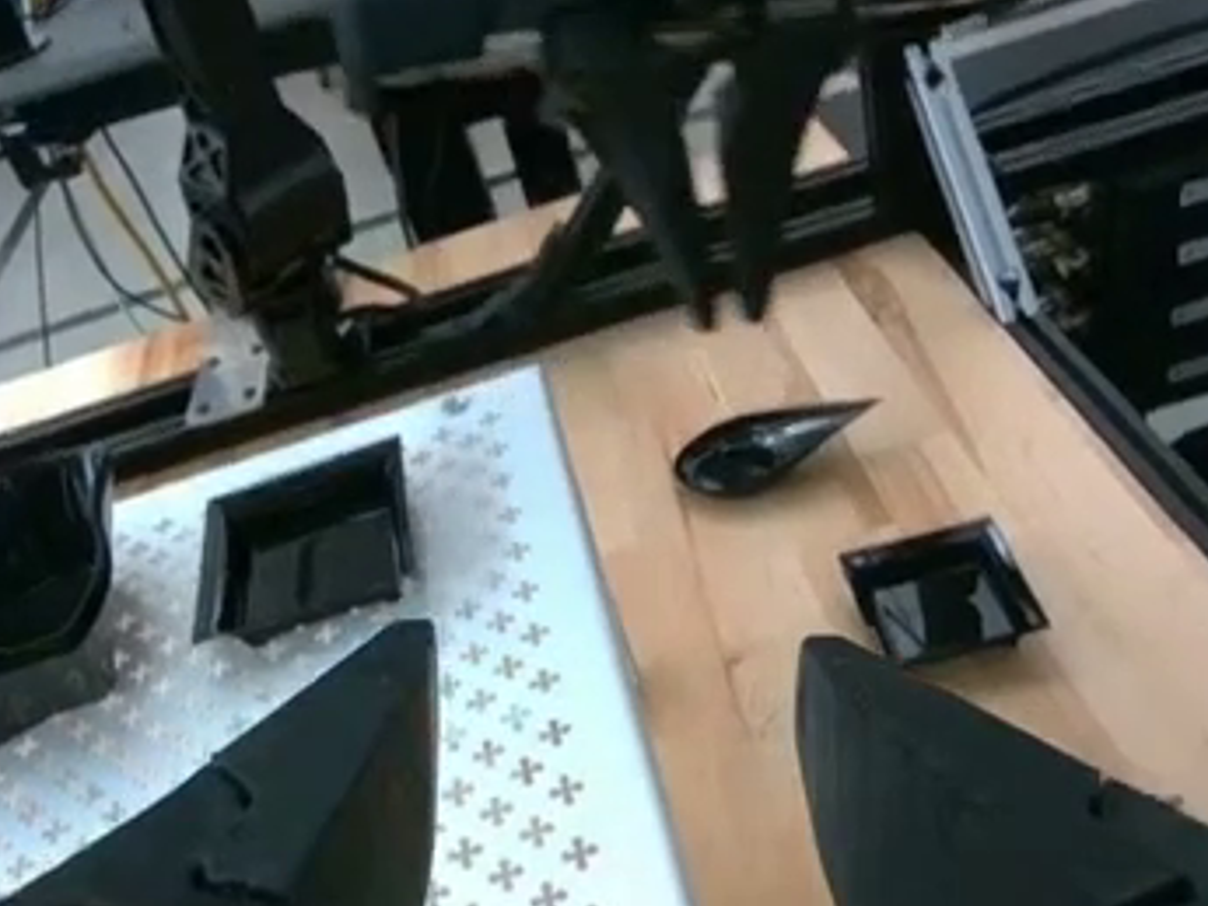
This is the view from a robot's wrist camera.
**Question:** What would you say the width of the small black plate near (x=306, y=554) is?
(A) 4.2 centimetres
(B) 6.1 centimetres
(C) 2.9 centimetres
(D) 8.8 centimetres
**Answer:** B

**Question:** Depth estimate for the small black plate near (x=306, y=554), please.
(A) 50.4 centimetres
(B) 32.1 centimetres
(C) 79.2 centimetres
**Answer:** B

